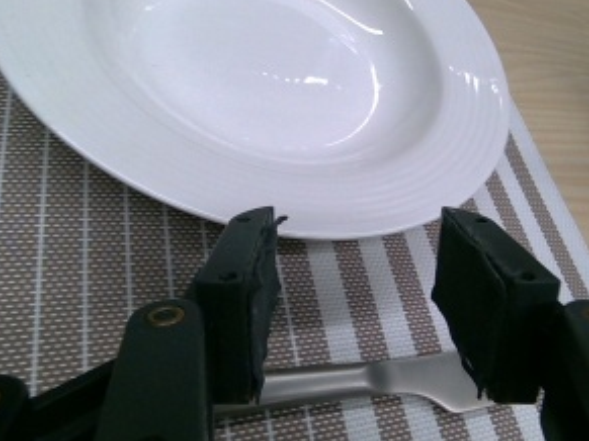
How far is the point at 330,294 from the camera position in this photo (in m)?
0.16

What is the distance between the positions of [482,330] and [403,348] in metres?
0.09

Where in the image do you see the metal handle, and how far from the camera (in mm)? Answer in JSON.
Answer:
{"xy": [363, 381], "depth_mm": 148}

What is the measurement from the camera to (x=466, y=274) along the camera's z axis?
3.44 inches

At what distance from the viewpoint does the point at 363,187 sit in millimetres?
154

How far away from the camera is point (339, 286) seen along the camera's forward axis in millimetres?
165

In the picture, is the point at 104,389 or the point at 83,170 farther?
the point at 83,170

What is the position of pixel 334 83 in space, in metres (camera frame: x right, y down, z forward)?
(0.020, -0.066, 0.211)

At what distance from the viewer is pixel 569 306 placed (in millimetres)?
69

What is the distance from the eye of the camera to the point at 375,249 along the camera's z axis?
0.584 ft

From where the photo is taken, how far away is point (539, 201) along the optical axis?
0.721ft

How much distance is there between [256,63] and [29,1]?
88 mm

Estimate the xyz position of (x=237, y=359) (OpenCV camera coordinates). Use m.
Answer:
(-0.010, 0.024, 0.078)

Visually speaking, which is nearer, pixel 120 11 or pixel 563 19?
pixel 120 11

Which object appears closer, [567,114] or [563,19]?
[567,114]

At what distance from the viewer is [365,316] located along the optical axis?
0.16 meters

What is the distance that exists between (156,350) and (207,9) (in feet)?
0.62

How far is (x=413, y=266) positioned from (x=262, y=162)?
7.5 cm
